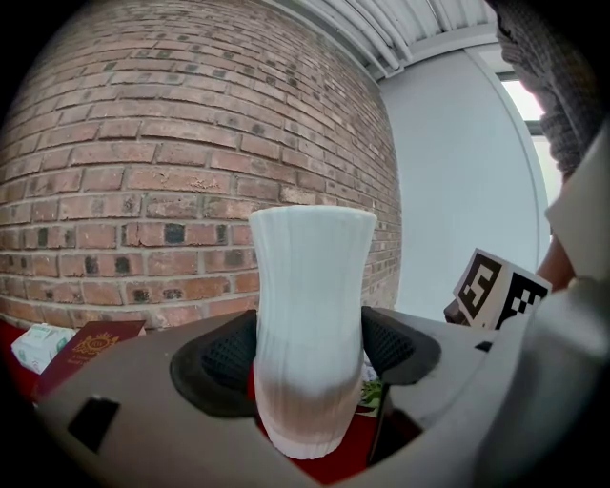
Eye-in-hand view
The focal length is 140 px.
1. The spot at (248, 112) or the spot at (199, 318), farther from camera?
the spot at (248, 112)
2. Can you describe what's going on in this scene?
A gripper with two dark pads is holding a pale, fluted object over a red surface, in front of a brick wall. A dark red booklet and a small light-coloured box lie off to the left. On the right there is a plain pale wall, part of a person's sleeve and some black-and-white square markers.
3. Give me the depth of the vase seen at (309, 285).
about 2.4 in
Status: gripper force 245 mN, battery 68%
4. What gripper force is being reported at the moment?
245 mN
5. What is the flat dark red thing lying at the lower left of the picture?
It looks like a passport, with a gold emblem on its dark red cover.
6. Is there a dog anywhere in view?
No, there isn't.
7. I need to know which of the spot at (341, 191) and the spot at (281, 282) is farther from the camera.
the spot at (341, 191)
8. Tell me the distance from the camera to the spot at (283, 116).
about 14.4 in
